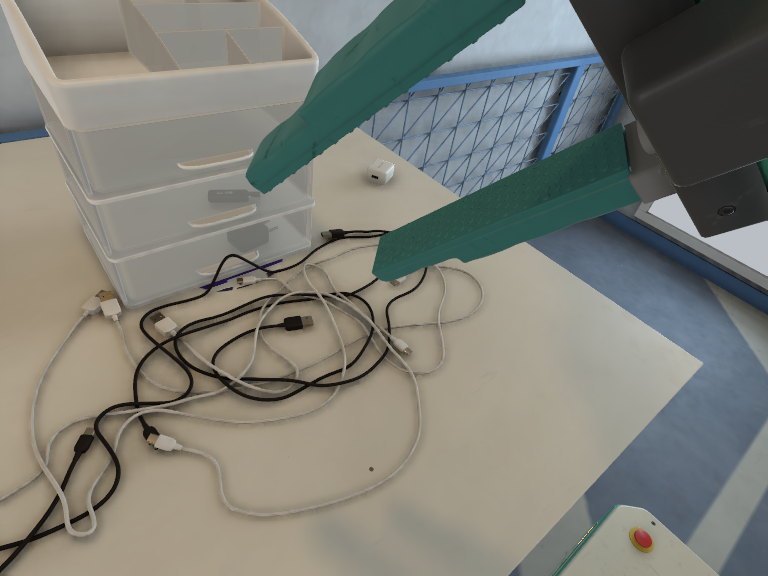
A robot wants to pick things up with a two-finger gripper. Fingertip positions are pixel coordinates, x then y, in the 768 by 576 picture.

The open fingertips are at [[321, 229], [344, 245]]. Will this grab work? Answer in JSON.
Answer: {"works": true}

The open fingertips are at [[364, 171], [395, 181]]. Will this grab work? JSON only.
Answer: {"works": true}

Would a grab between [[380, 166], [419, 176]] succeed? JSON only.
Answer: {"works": false, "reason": "misses"}

